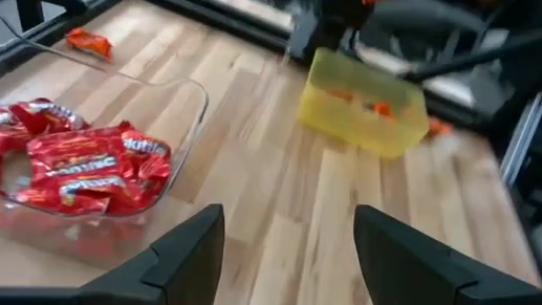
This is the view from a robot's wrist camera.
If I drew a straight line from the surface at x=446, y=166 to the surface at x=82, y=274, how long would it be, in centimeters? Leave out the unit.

53.2

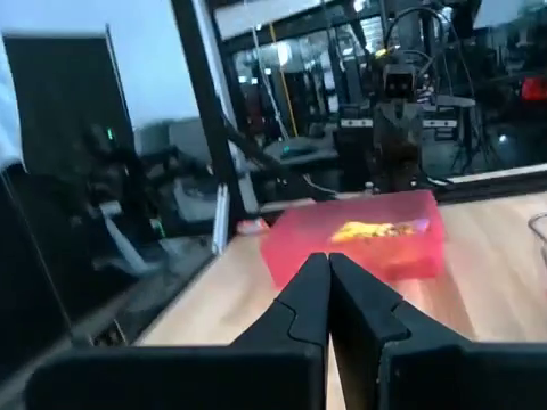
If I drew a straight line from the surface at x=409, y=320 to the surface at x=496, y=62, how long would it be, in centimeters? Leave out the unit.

382.1

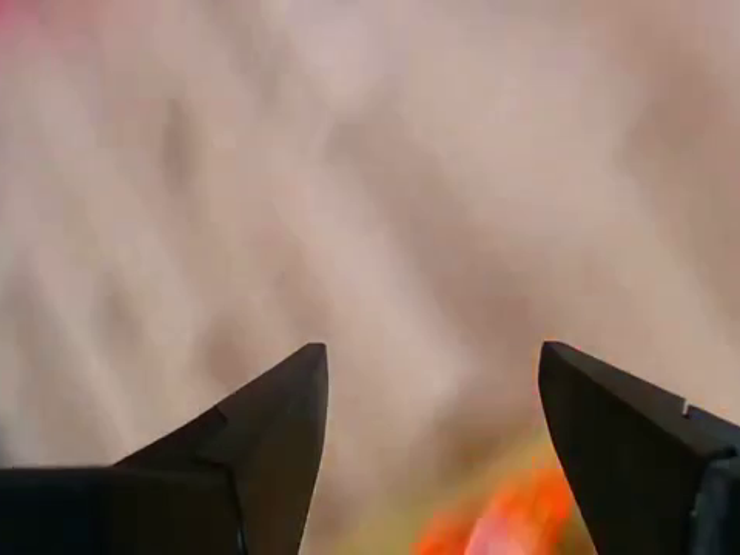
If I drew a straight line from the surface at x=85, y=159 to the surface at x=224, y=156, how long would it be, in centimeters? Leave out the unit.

10.4

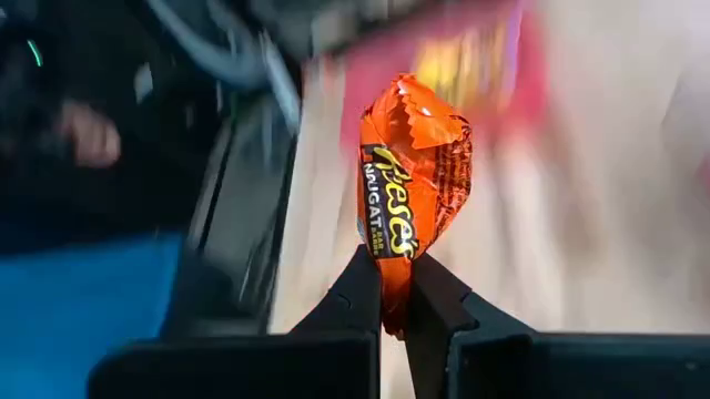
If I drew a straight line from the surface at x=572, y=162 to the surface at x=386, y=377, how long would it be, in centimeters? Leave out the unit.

29.7

